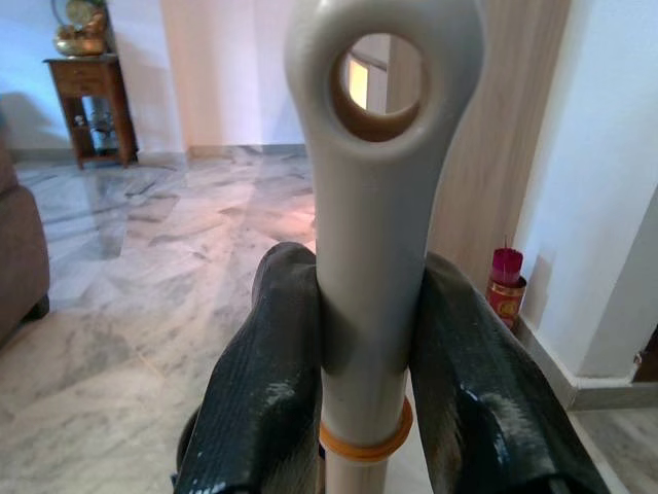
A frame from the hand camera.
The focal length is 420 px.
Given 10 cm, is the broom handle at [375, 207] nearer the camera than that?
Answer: Yes.
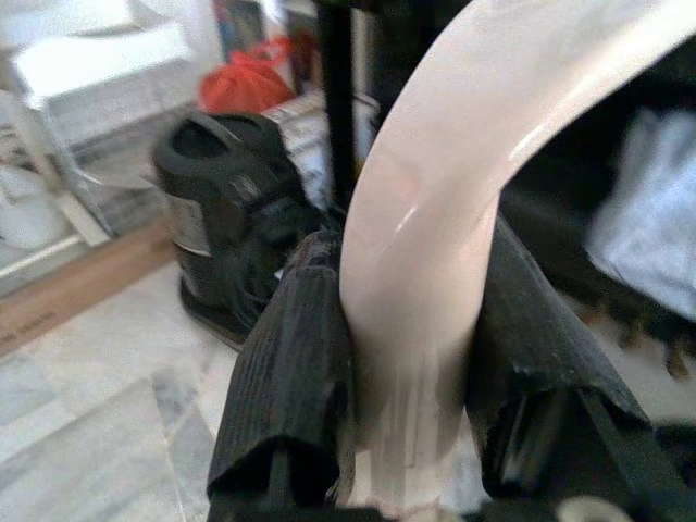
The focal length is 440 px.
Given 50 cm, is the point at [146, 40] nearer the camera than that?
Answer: No.
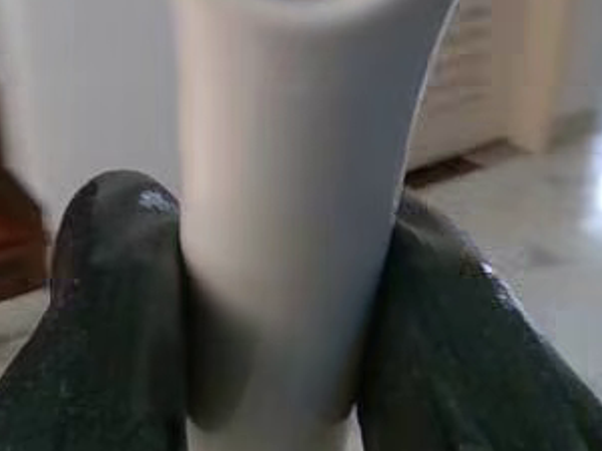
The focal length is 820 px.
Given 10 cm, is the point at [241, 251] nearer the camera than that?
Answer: Yes.
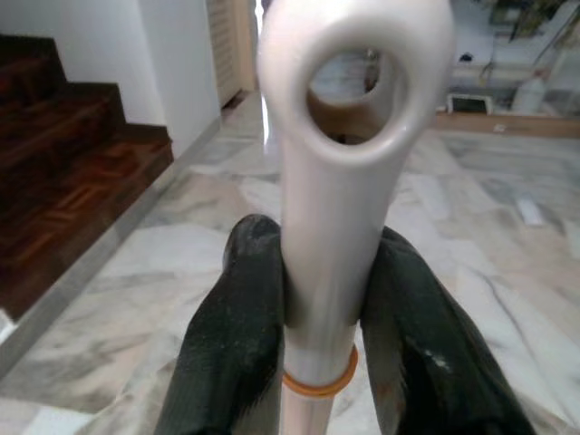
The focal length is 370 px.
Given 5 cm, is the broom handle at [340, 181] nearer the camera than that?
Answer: No.
